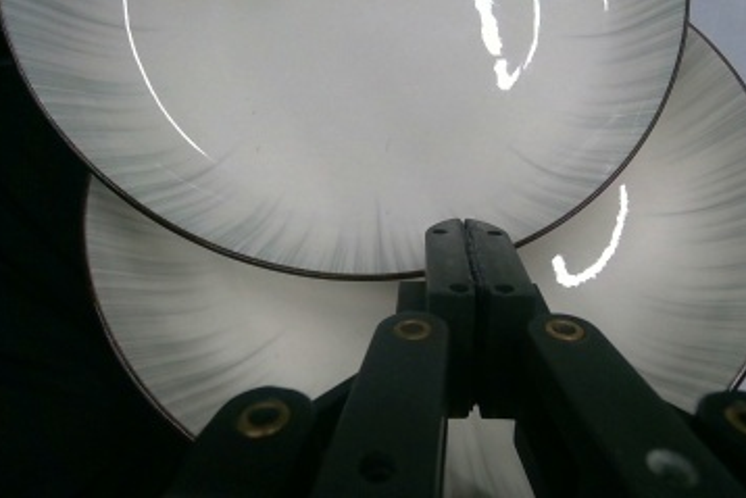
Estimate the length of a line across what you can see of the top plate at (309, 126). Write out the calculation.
Physical span: about 15.1 cm
Opposite edges: (69, 138), (640, 138)
Apparent span = 640 - 69 = 571 px
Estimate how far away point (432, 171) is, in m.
0.153
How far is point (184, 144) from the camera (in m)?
0.138
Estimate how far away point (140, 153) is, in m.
0.125
